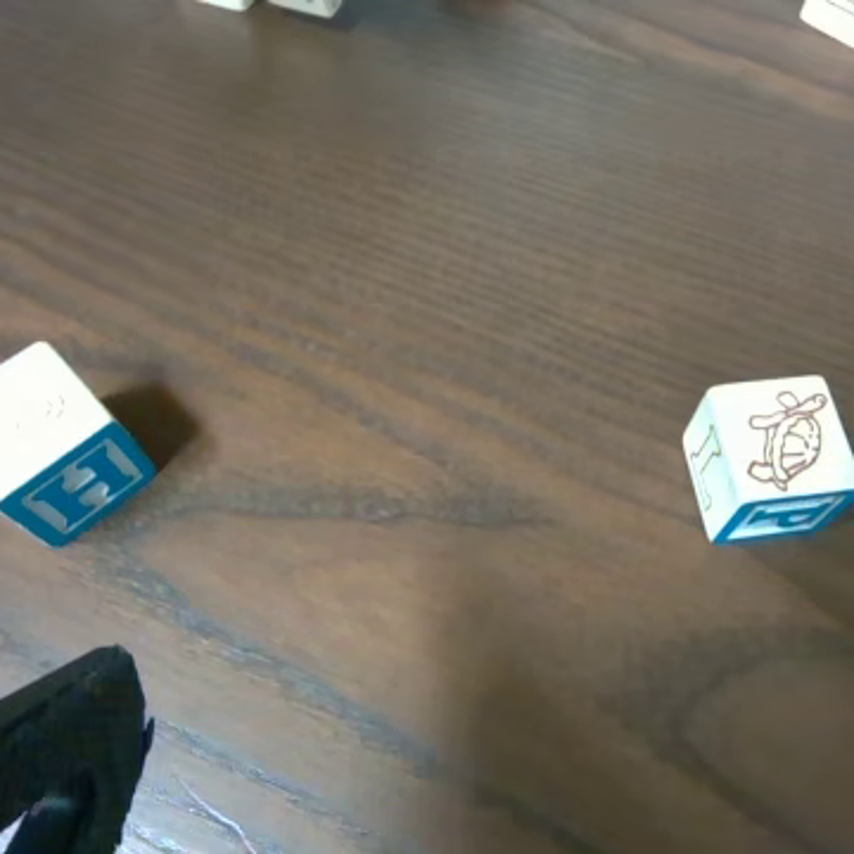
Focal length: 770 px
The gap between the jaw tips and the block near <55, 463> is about 12 cm.
